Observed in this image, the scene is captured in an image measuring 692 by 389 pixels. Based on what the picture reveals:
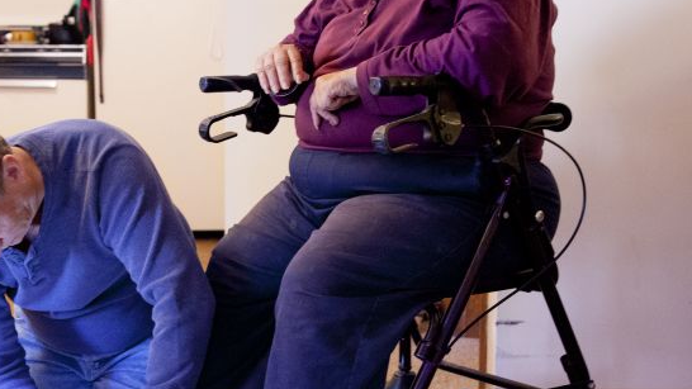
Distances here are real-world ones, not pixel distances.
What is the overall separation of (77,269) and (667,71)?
135cm

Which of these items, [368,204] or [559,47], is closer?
[368,204]

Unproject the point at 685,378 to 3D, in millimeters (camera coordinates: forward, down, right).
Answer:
(2683, 394, 723)

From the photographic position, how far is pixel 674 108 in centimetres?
261

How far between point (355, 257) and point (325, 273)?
48 mm

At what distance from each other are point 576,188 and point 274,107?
82cm

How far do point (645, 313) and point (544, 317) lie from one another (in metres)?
0.22

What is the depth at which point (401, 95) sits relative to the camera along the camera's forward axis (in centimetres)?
166

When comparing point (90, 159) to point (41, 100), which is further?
point (41, 100)

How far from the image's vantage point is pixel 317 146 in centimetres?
195

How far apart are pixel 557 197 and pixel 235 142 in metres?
1.72

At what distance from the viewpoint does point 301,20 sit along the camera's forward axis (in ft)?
6.97

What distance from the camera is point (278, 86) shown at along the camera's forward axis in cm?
197

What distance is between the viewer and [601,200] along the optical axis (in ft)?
8.61

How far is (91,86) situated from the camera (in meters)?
5.46

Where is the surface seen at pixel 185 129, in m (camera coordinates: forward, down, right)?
(5.41, -0.29, -0.72)

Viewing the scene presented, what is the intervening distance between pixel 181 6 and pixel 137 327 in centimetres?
346

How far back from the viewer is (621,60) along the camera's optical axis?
2.60 meters

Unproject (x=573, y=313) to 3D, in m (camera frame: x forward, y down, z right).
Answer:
(2.65, 0.25, 0.48)

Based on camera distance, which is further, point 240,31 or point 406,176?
point 240,31

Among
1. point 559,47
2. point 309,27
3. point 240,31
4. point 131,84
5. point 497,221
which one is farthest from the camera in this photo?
point 131,84

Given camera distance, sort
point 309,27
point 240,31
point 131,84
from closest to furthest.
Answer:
point 309,27
point 240,31
point 131,84

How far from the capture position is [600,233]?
263 centimetres
